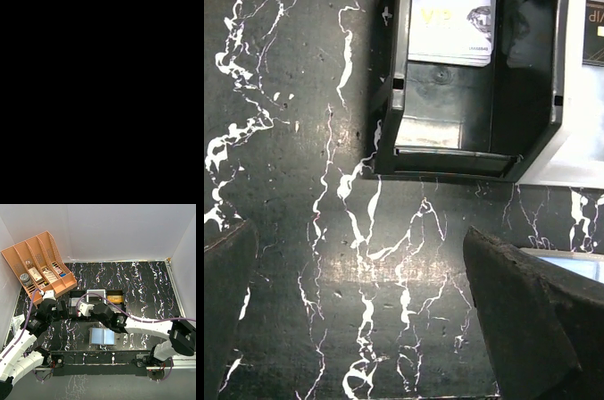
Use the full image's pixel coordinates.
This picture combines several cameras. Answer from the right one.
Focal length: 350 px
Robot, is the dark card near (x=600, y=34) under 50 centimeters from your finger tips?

yes

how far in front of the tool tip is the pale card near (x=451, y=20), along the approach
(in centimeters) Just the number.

21.3

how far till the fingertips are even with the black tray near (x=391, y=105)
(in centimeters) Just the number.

9.8

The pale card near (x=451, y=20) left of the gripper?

no

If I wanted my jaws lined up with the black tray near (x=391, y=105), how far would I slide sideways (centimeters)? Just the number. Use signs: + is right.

1.9

